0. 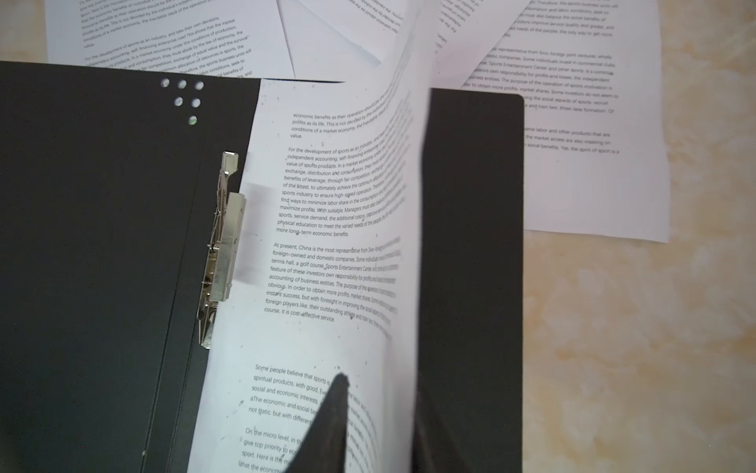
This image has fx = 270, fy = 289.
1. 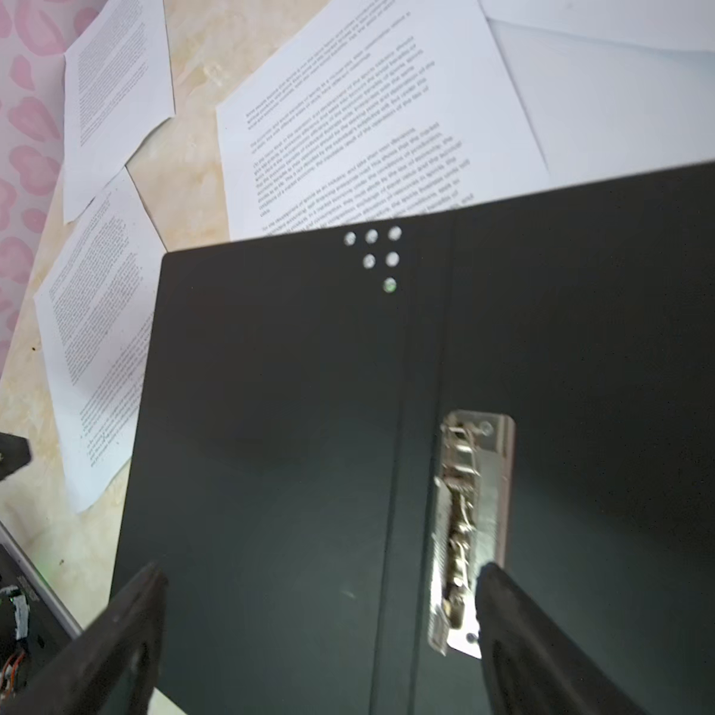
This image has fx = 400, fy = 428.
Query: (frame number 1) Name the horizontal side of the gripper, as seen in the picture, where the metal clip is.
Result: Right.
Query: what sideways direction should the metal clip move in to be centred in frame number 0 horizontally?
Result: Right.
